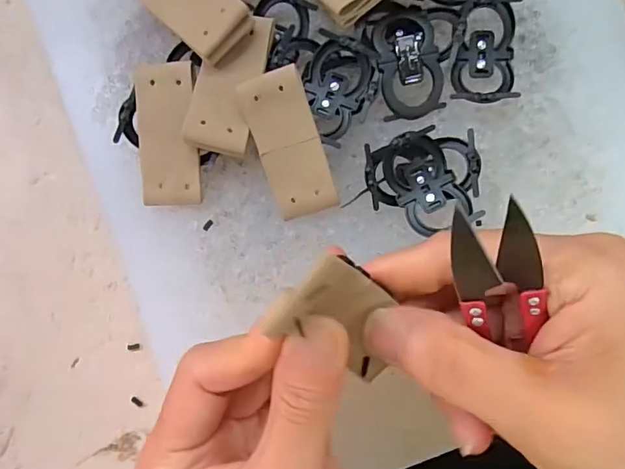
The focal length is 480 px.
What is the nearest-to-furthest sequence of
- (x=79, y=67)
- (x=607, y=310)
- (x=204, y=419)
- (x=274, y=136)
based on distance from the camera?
(x=607, y=310) < (x=204, y=419) < (x=274, y=136) < (x=79, y=67)

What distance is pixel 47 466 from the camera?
0.777 ft

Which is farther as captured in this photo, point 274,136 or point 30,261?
point 30,261

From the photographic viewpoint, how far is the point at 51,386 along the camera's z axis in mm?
239

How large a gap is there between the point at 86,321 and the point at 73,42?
137 mm

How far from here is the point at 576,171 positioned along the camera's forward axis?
212 mm

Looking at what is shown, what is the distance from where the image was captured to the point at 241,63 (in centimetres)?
21.0

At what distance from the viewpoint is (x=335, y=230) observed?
0.22 m

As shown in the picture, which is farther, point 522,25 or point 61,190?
point 61,190

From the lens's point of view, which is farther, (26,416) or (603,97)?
(26,416)

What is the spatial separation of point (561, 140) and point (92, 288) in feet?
0.77

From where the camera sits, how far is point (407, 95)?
0.700 ft

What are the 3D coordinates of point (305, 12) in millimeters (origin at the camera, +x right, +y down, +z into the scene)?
(-3, -101, 219)

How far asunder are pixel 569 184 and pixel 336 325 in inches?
5.48

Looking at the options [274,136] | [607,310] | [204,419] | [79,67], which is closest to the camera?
[607,310]

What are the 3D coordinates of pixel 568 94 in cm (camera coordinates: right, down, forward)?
(11.5, -6.3, 21.6)

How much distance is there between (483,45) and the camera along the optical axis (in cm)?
21.7

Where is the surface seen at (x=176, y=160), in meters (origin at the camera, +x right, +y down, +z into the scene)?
(-0.061, -0.033, 0.215)

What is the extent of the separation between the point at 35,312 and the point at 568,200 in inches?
10.18

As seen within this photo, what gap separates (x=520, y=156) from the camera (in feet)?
0.71

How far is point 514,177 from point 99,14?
0.21 meters

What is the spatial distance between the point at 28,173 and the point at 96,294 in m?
0.07

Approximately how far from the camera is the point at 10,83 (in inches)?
10.12
